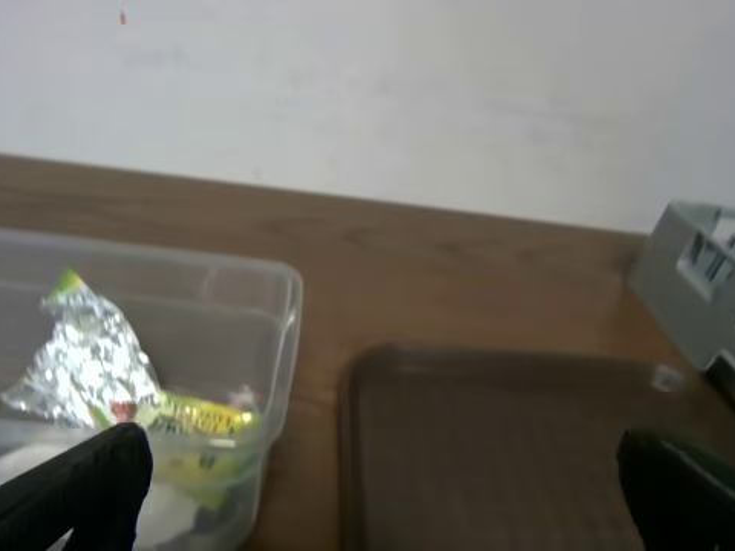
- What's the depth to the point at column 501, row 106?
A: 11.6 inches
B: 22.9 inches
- B
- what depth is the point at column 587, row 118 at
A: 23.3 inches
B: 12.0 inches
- A
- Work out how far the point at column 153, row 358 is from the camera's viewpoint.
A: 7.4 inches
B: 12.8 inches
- B
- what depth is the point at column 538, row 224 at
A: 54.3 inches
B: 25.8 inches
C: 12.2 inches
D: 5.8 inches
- B
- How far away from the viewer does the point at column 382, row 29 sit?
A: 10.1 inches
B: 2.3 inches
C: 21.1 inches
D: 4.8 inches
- C
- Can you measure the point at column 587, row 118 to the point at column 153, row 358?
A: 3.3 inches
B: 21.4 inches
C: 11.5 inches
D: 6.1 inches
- B
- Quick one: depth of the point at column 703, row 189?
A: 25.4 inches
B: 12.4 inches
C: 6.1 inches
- A
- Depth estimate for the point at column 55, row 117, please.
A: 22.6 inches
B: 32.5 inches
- A
